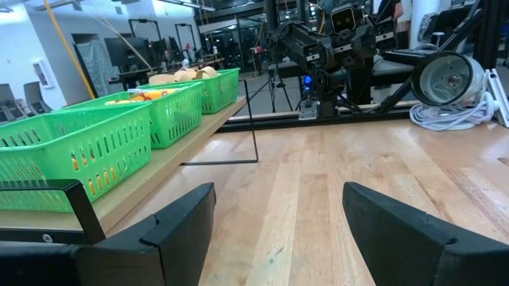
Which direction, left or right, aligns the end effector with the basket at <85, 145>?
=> Looks like left.
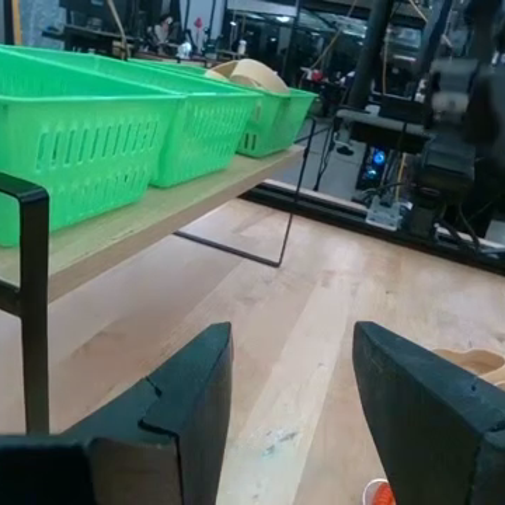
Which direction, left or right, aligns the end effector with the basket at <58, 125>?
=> Looks like left.
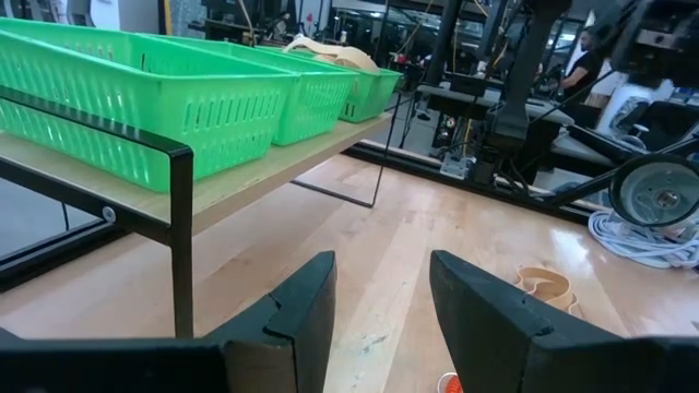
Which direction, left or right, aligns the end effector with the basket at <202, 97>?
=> Looks like left.
